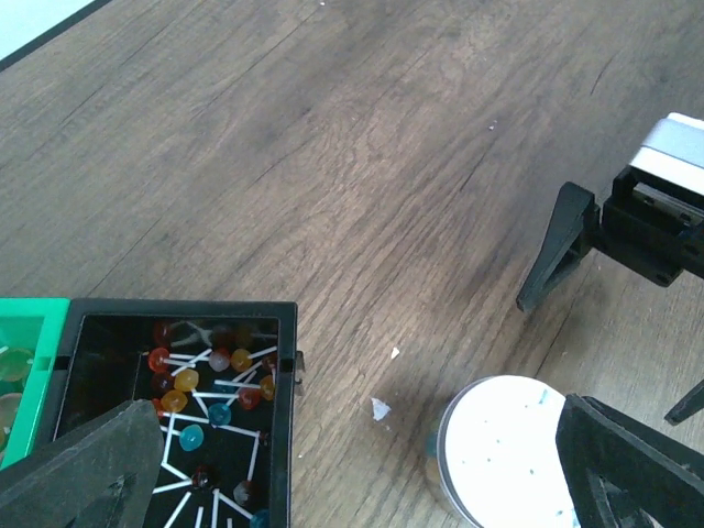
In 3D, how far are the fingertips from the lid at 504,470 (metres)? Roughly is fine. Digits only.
0.16
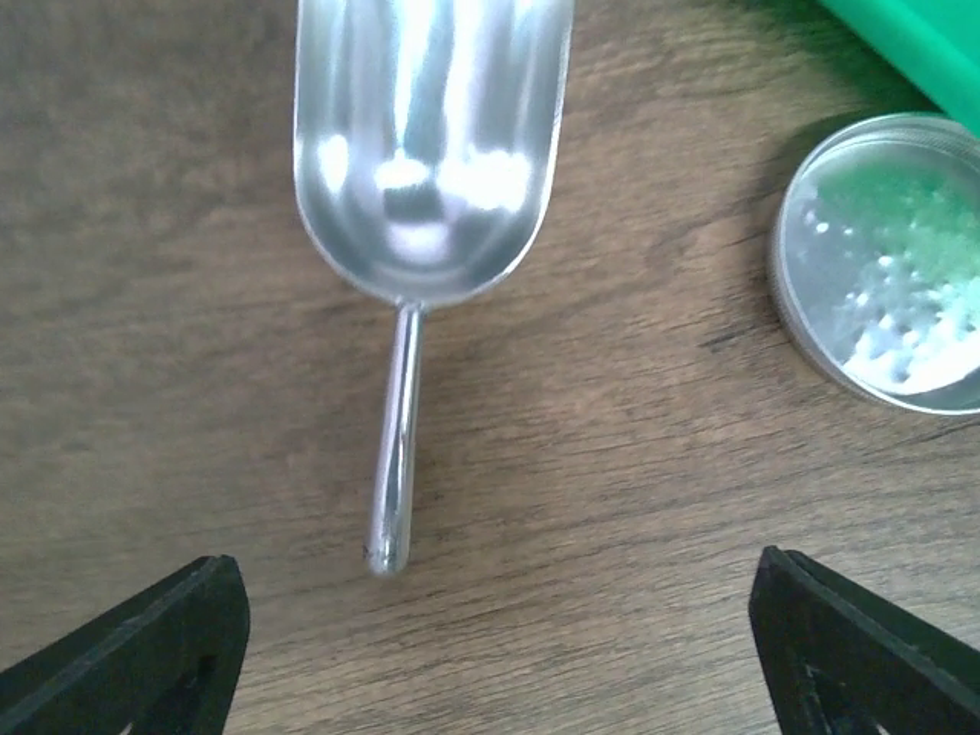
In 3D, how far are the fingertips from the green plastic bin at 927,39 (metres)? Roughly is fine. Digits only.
0.17
